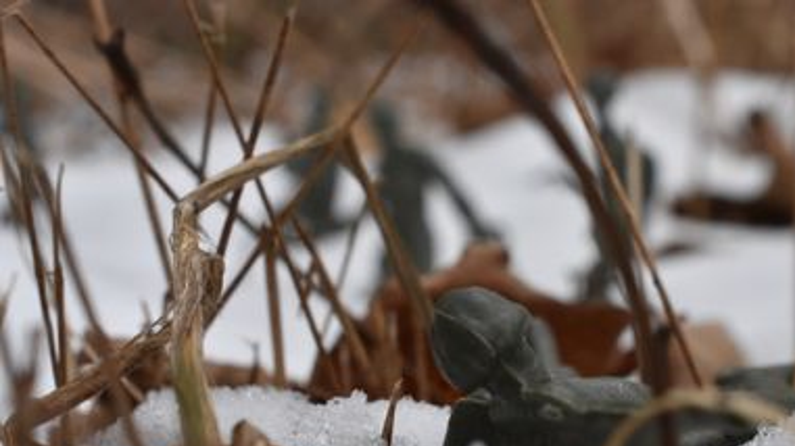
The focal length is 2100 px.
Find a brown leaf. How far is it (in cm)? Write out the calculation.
Position in the image: (414, 349)
Opposite edges: (314, 369), (627, 311)
Apparent span = √((627 − 314)² + (369 − 311)²) = 318 px
Actual span ≈ 4.6 cm
Distance = focal length × actual span / apparent span = 2100 × 4.6 / 318 = 30.4 cm
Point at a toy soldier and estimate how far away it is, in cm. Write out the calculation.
Position in the image: (412, 190)
Opposite edges: (376, 103), (432, 267)
Apparent span = √((432 − 376)² + (267 − 103)²) = 173 px
Actual span ≈ 3.3 cm
Distance = focal length × actual span / apparent span = 2100 × 3.3 / 173 = 40.1 cm
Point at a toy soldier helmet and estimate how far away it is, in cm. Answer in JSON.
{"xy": [478, 336], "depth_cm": 20.2}
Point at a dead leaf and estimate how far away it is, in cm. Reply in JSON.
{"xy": [775, 190], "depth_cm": 51.7}
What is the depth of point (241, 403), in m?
0.222
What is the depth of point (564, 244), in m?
0.470
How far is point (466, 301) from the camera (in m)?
0.204
